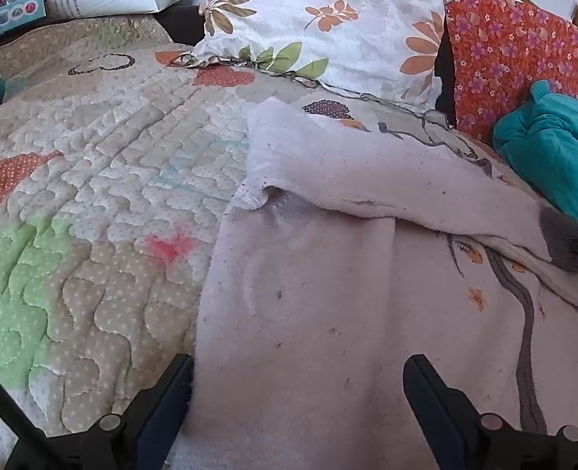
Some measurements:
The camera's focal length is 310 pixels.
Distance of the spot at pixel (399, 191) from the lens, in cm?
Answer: Approximately 24cm.
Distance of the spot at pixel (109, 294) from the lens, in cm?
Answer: Approximately 13cm.
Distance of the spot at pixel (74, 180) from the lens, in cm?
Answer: Approximately 18cm.
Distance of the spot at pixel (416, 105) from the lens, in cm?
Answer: Approximately 47cm.
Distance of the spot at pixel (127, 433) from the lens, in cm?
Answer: Approximately 6cm.
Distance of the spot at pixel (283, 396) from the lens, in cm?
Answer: Approximately 11cm.
